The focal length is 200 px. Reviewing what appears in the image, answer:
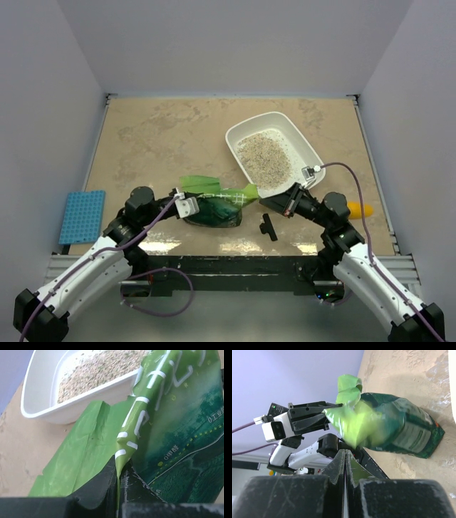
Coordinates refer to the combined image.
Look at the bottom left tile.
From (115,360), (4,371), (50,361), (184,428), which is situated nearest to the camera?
(184,428)

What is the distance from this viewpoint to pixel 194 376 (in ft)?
0.469

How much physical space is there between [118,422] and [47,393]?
15.09 inches

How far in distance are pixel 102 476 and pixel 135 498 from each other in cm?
3.2

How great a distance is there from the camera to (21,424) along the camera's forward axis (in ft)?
1.797

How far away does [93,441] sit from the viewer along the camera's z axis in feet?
0.562

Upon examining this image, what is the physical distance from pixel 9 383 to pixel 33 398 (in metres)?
0.259

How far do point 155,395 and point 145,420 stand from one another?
0.017m

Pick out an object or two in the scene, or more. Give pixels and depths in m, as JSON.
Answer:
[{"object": "green bag", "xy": [181, 433], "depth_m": 0.152}]

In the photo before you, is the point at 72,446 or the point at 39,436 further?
the point at 39,436

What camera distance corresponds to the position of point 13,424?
1.859ft

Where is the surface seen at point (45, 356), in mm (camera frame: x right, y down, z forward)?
(-171, -202, 529)

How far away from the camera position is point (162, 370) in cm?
12.7

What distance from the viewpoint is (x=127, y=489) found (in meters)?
0.087

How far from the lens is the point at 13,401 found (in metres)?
0.623

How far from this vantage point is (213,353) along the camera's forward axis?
0.145 metres

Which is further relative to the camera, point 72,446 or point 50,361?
point 50,361

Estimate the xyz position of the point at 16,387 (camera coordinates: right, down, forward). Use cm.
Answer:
(-31.0, -15.3, 67.8)
